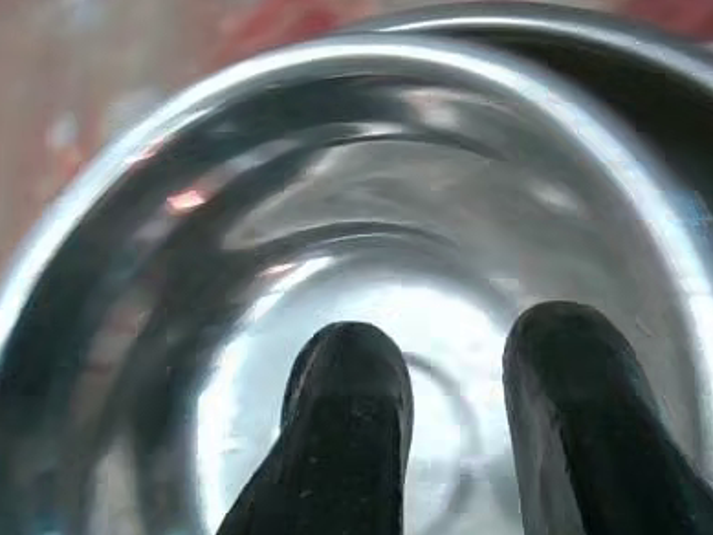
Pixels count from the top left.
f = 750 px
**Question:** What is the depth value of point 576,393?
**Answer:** approximately 3.0 in

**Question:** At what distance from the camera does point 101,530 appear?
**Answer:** approximately 6.4 in

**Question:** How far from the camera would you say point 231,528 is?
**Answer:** approximately 2.5 in

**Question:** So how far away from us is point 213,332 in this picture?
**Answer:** approximately 6.8 in

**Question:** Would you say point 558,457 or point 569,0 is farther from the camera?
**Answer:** point 569,0

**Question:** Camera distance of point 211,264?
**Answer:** approximately 6.7 in

